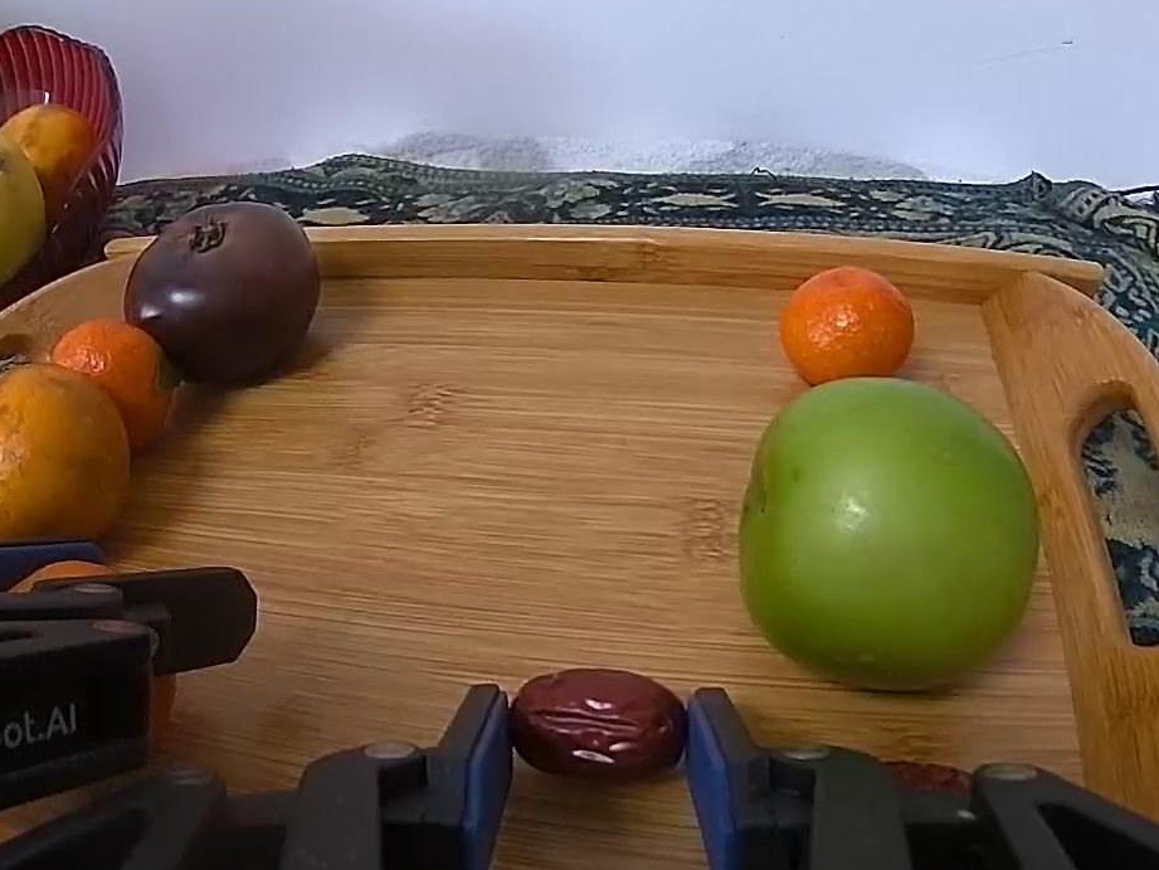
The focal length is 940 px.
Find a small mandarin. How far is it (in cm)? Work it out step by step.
Location: (845, 326)
Edge pixels: (779, 332), (913, 315)
Apparent size = √((913 - 779)² + (332 - 315)²) = 135 px
True size ≈ 3.7 cm
Distance from the camera = focal length × true size / apparent size = 940 × 3.7 / 135 = 25.8 cm
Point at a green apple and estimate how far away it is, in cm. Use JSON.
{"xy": [885, 535], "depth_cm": 14.9}
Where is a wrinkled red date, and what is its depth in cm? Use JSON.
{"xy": [599, 725], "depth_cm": 14.2}
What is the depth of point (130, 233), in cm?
41.9
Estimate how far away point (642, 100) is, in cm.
48.7
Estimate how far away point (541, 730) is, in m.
0.144
